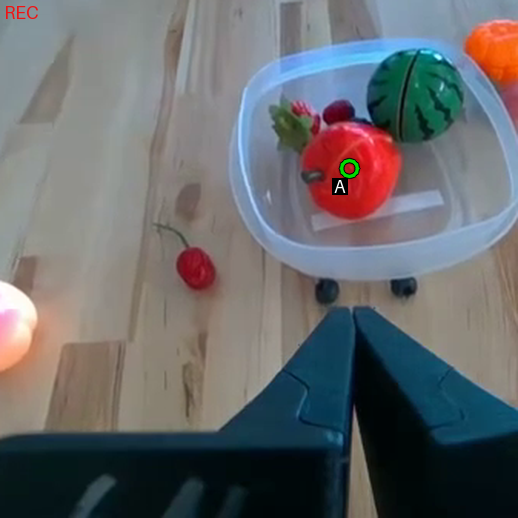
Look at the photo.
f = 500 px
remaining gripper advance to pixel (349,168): 8.0 inches
